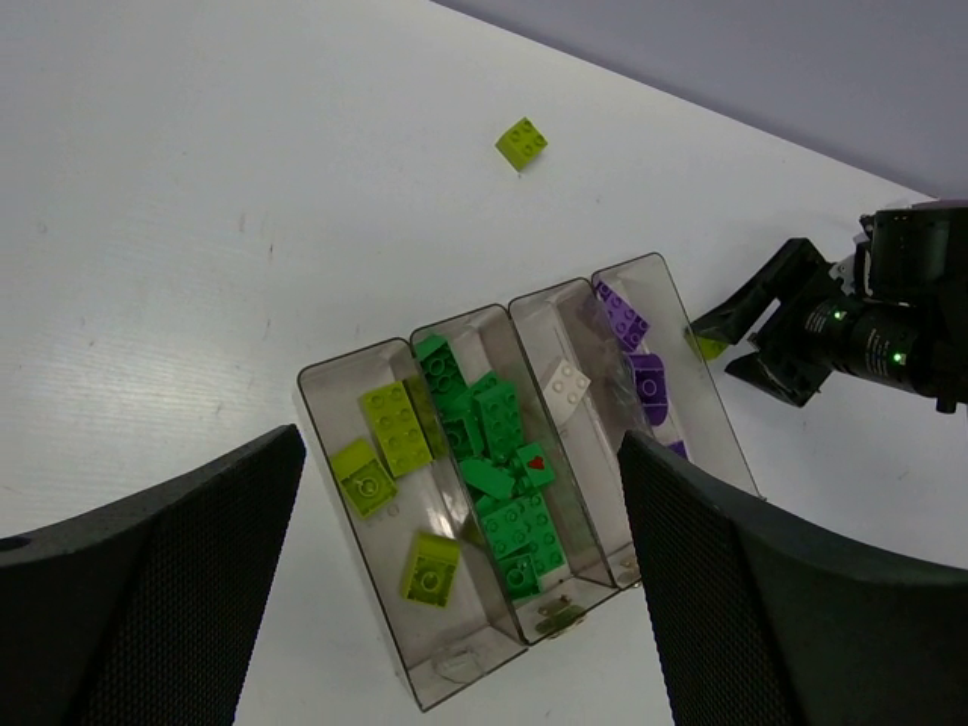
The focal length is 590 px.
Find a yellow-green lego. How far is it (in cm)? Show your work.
Position in the image: (522, 142)
Edge pixels: (505, 158), (537, 130)
Size in pixels = √((537 - 505)² + (158 - 130)²) = 43 px
Physical size ≈ 3.7 cm
Depth = focal length · physical size / size in pixels = 590 · 3.7 / 43 = 50.8 cm
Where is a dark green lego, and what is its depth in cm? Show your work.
Position in the image: (499, 415)
Edge pixels: (482, 427), (518, 418)
Size in pixels = √((518 - 482)² + (427 - 418)²) = 37 px
Physical size ≈ 2.9 cm
Depth = focal length · physical size / size in pixels = 590 · 2.9 / 37 = 46.2 cm
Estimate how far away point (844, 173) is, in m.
0.691
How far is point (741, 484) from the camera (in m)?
0.506
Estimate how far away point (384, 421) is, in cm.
42.2
